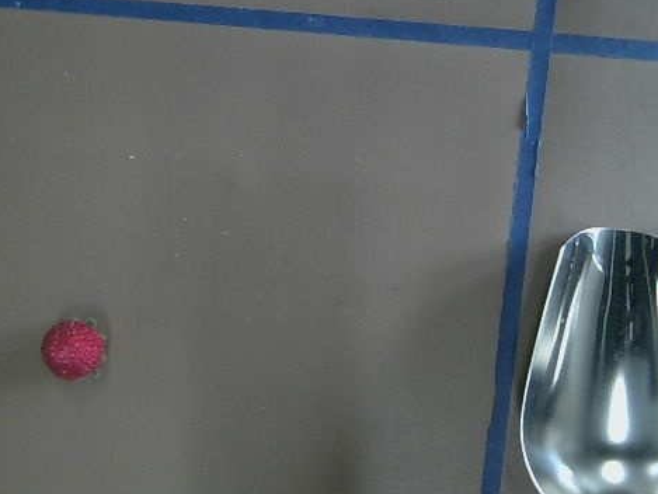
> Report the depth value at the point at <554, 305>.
approximately 31.9 cm
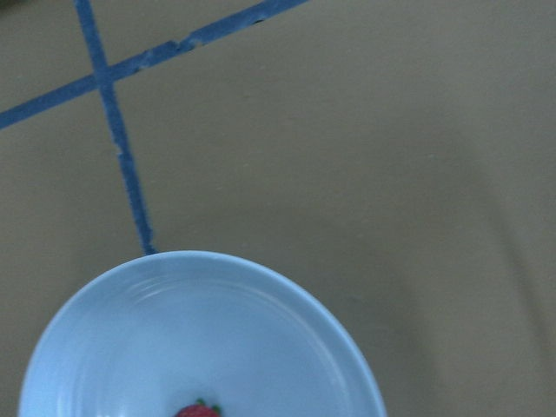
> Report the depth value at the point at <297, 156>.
approximately 22.2 cm
